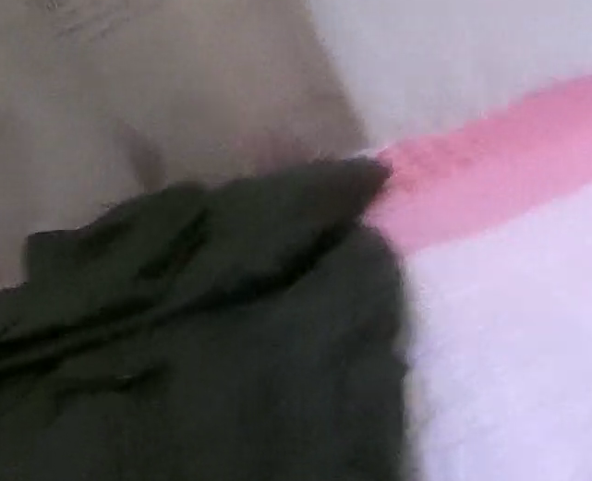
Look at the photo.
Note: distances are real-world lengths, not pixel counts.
Query: distance from point (245,151) to point (549,89)? A rough figure will do. Write numbers in words.
Result: thirteen inches
Query: Which is closer to the camera if you compare point (567,433) and point (489,292)?
Result: point (567,433)
Query: depth of point (549,89)
A rough figure will do. Write numbers in words.
Result: twenty-six inches
Query: I need the actual distance from point (16,44) to point (489,292), not the on-screen one. A rough figure will do. Write numbers in words.
Result: twenty-three inches
Query: Is point (245,151) more than 38 inches from where the picture was taken?
Result: no
Query: Which of point (250,13) and point (454,404) is at the front, depth-wise?
Result: point (454,404)
